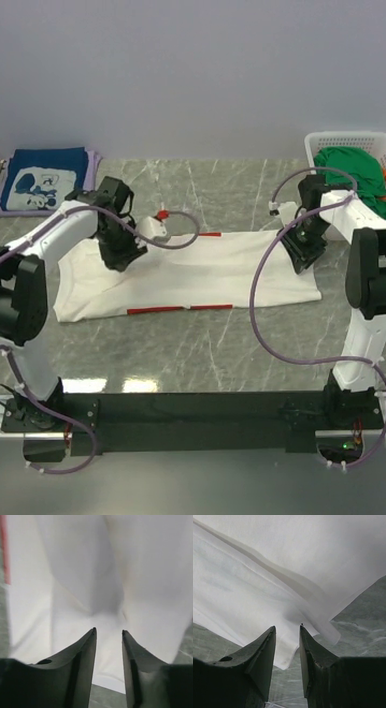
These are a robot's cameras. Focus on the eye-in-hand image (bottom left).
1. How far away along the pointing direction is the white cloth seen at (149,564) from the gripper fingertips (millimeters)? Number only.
73
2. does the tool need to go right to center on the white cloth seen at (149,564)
Yes
